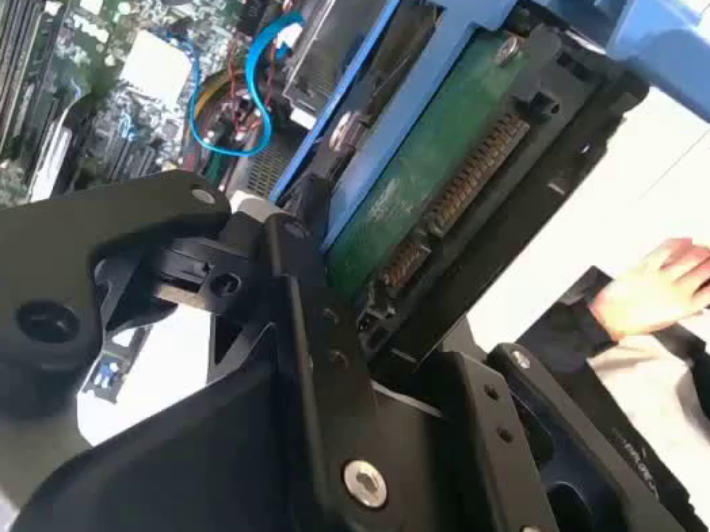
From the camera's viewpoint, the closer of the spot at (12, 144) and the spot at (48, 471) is the spot at (48, 471).
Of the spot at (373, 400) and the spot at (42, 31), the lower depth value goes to the spot at (373, 400).
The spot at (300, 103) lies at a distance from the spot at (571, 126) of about 0.220 m.
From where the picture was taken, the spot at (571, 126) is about 0.092 m away.
